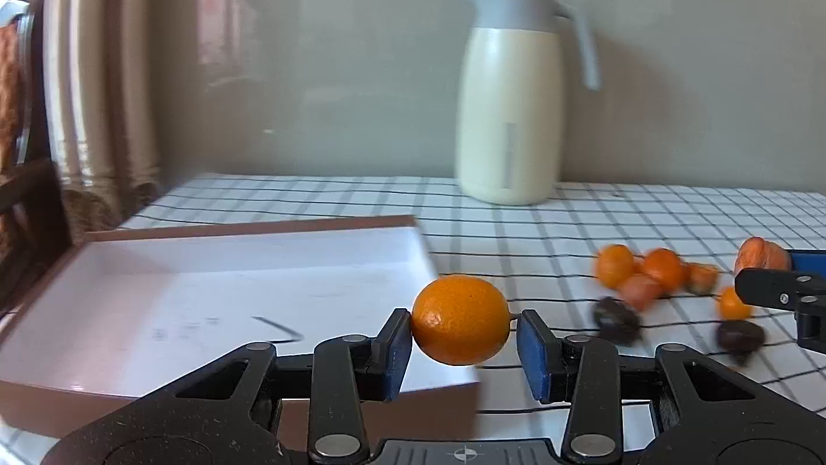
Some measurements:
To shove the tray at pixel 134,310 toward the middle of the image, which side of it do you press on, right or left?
Left
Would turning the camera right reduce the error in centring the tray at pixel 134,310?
No
